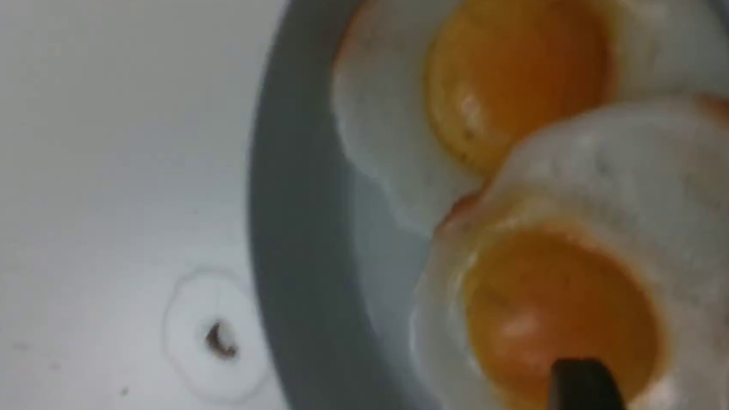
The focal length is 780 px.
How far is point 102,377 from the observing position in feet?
0.78

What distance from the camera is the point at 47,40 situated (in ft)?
0.76

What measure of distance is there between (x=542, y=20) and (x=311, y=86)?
5.5 cm

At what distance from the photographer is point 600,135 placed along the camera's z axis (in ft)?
0.50

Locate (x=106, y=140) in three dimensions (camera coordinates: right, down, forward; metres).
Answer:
(-0.073, -0.018, 0.227)

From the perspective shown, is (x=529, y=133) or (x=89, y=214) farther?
(x=89, y=214)

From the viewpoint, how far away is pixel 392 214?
0.19 metres

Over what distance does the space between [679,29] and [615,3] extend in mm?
14

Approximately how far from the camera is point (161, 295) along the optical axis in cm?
22.5

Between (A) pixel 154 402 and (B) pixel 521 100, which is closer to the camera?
(B) pixel 521 100

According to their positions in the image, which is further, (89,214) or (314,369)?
(89,214)

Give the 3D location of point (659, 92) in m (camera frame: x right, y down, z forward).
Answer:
(0.058, -0.022, 0.151)

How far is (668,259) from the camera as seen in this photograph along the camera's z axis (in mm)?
148

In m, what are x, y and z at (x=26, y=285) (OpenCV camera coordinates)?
(-0.103, 0.025, 0.245)

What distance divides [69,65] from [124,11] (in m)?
0.03

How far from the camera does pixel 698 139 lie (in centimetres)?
14.4

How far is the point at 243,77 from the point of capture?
0.21m

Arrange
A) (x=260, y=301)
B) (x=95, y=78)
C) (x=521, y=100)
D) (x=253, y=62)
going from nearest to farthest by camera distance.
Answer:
(x=521, y=100) → (x=260, y=301) → (x=253, y=62) → (x=95, y=78)

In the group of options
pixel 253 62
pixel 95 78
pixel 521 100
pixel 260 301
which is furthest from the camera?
pixel 95 78

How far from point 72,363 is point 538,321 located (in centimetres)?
15.0

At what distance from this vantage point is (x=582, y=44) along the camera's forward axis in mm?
160

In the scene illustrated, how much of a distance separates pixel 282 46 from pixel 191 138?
0.05 metres

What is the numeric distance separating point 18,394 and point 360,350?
0.12 m
